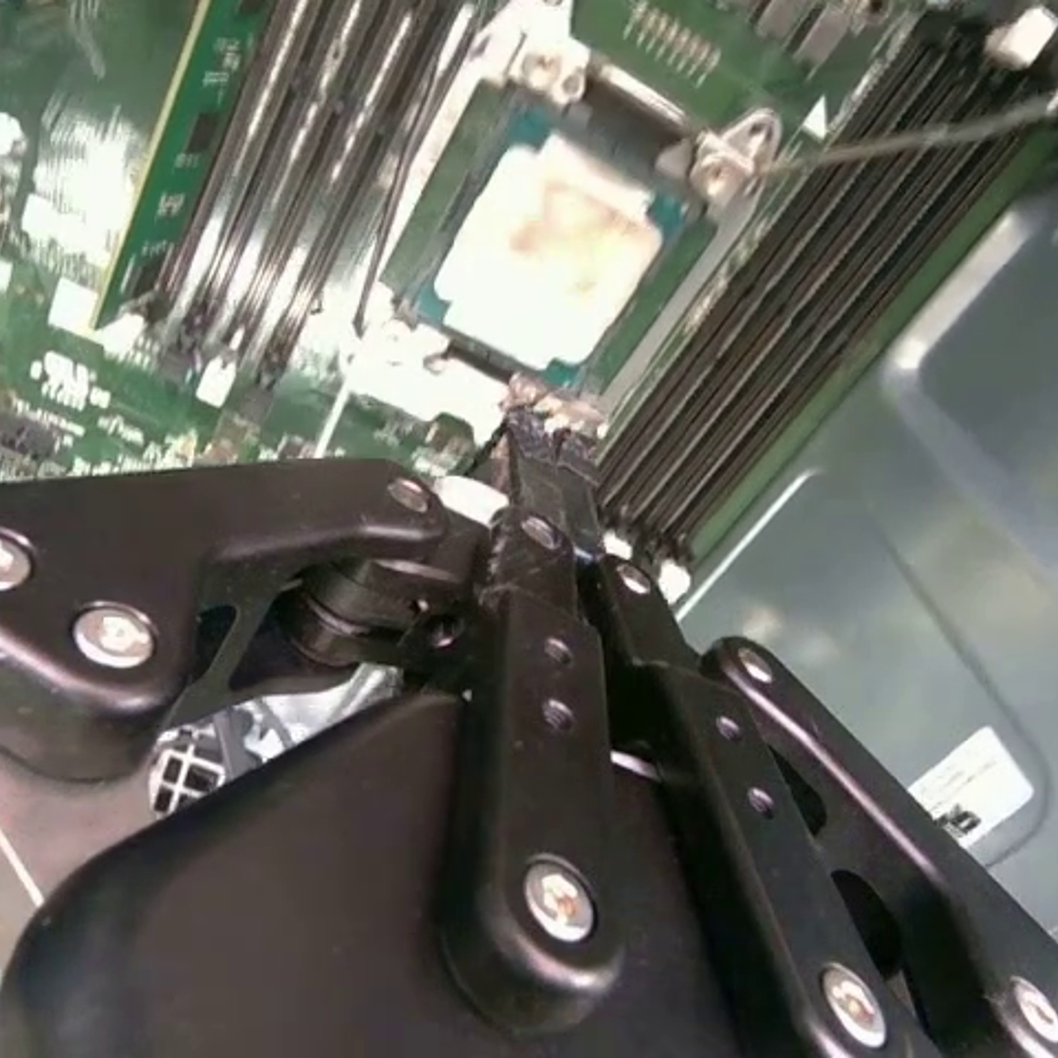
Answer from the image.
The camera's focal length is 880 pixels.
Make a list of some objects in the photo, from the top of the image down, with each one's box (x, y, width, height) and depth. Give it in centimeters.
green RAM module: [95, 0, 172, 326]; 16.5 cm
black memory slot: [602, 40, 330, 463]; 23.4 cm
black memory slot: [608, 71, 344, 449]; 21.9 cm
black memory slot: [624, 79, 363, 446]; 22.5 cm

